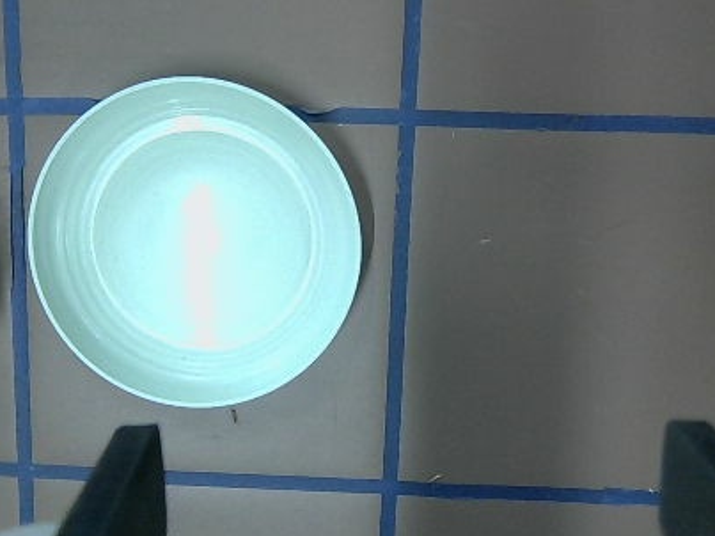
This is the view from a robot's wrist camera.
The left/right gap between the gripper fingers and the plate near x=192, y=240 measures 11.7 cm left.
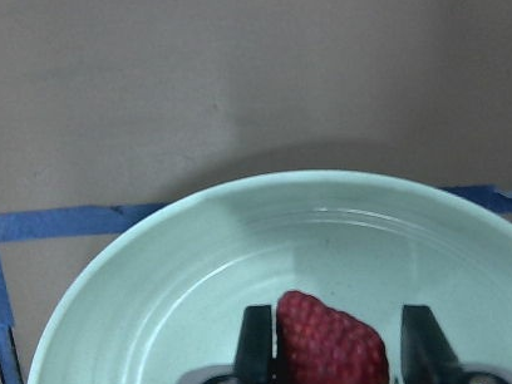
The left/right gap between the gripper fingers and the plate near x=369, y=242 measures 1.0 cm right.
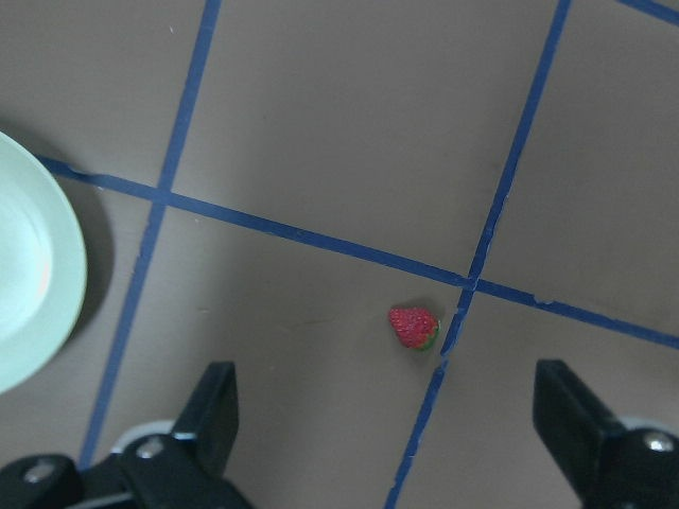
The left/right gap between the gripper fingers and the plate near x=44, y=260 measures 22.4 cm left.
